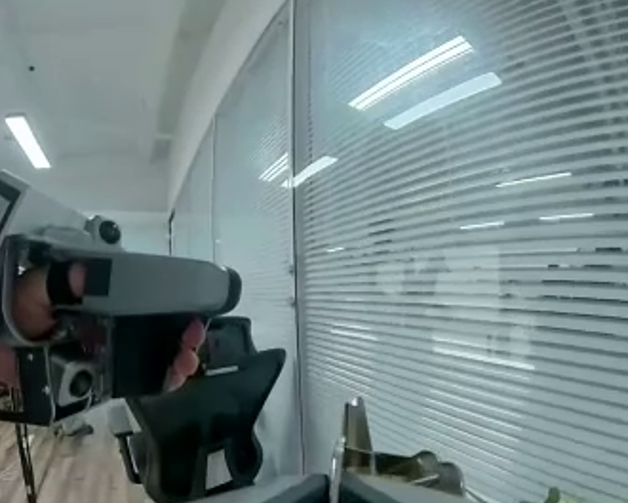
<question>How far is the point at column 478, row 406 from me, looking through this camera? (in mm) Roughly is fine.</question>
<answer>422 mm</answer>
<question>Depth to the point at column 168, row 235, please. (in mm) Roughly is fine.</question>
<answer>4365 mm</answer>
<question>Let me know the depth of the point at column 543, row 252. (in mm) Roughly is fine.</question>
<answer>375 mm</answer>
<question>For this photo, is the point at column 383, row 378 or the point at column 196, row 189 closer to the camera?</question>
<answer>the point at column 383, row 378</answer>
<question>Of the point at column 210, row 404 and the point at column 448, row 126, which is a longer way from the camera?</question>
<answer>the point at column 210, row 404</answer>
